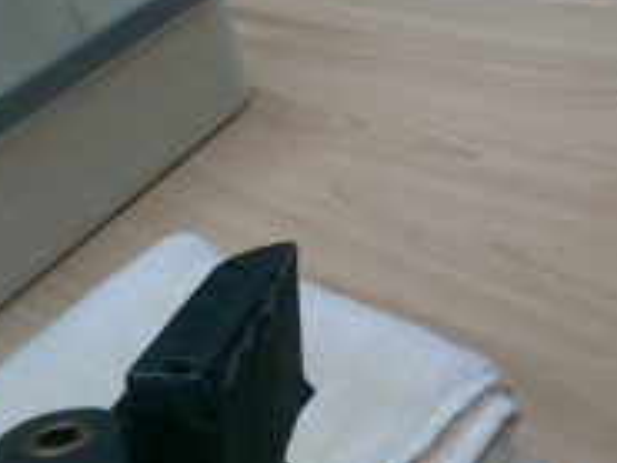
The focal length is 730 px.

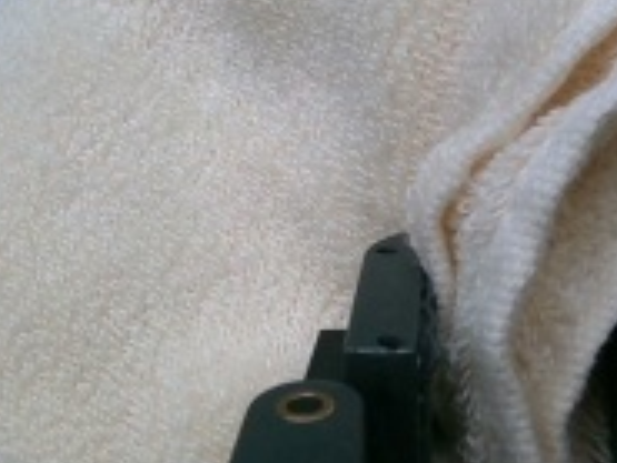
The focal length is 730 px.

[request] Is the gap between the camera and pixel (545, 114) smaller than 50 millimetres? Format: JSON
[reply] {"value": false}
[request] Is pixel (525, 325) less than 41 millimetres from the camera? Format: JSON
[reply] {"value": false}
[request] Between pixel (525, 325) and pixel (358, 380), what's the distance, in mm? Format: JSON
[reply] {"value_mm": 19}
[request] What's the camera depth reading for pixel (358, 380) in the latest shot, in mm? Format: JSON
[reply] {"value_mm": 75}
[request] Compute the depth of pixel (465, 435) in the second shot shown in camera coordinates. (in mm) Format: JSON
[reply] {"value_mm": 80}
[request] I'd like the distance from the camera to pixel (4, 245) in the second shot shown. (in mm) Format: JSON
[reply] {"value_mm": 113}
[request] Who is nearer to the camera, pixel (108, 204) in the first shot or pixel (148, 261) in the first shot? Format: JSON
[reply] {"value": "pixel (148, 261) in the first shot"}
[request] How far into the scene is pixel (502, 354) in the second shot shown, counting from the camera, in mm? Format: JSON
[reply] {"value_mm": 72}
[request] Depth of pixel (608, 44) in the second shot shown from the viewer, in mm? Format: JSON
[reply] {"value_mm": 73}
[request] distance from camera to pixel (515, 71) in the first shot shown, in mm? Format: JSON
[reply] {"value_mm": 400}
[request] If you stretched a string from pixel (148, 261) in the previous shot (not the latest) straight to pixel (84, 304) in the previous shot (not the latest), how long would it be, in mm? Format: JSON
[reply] {"value_mm": 25}
